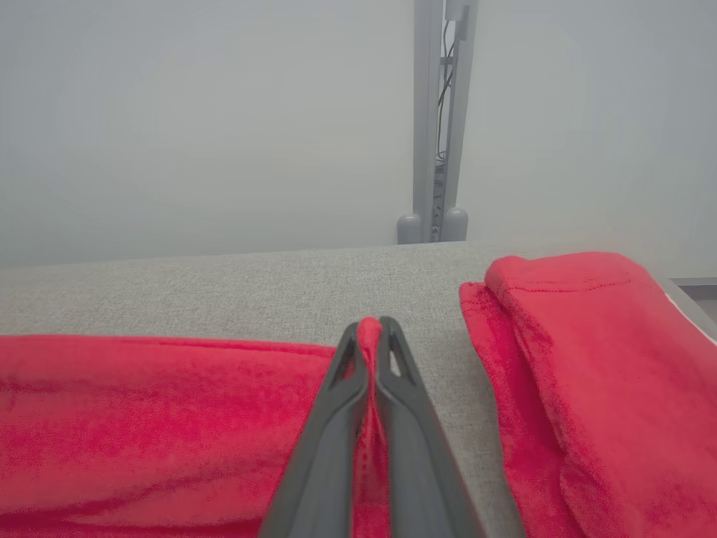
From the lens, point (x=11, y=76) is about 469 mm away.
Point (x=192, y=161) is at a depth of 524 mm.
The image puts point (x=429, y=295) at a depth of 259 mm.
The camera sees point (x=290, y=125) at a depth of 492 mm.
